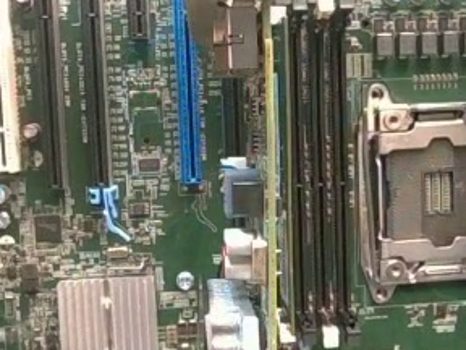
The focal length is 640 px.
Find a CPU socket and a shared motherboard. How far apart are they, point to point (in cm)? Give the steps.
CPU socket: at (436, 161), depth ≈ 29.8 cm
Shared motherboard: at (445, 234), depth ≈ 30.1 cm
Offset in the image plane ≈ 3.5 cm
Depth offset = 30.1 - 29.8 = 0.3 cm
Distance = sqrt(offset in the image plane^2 + depth offset^2) = sqrt(3.5^2 + 0.3^2) = 3.5 cm
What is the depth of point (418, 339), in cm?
30.8
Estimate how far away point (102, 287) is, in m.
0.293
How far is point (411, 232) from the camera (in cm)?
30.0
